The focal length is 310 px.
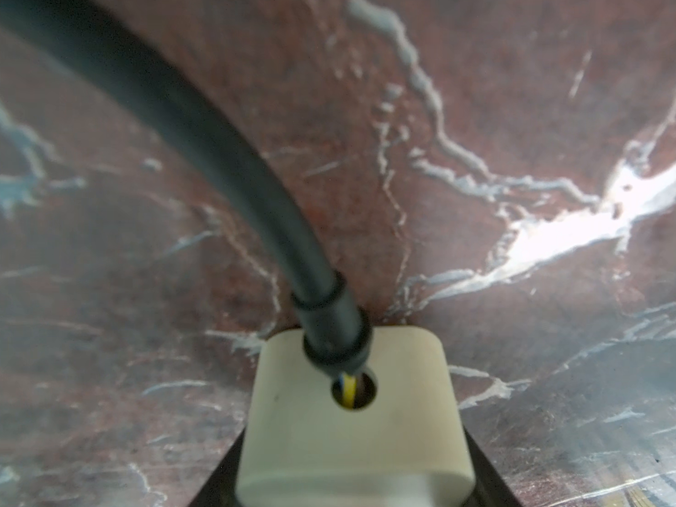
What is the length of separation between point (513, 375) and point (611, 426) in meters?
0.101

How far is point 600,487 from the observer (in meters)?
0.230

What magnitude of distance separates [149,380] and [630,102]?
0.395ft

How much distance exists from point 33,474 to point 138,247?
0.098 meters

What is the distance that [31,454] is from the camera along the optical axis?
9.5cm

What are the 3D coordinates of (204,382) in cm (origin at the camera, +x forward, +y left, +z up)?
(8.6, 3.6, -3.3)

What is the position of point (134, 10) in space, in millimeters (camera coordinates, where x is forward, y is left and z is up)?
(39, 25, 29)

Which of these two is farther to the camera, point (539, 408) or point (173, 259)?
point (539, 408)

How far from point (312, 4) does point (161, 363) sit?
80 mm

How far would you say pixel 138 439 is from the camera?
98 mm

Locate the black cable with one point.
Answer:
[246,185]

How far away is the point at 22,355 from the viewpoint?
71 millimetres

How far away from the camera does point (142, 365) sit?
0.079 metres

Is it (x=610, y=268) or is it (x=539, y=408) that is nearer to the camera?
(x=610, y=268)

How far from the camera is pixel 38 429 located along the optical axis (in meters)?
0.089

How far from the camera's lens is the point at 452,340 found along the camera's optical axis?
90 millimetres

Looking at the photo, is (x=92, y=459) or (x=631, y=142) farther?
(x=92, y=459)

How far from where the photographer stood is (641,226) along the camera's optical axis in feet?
0.236
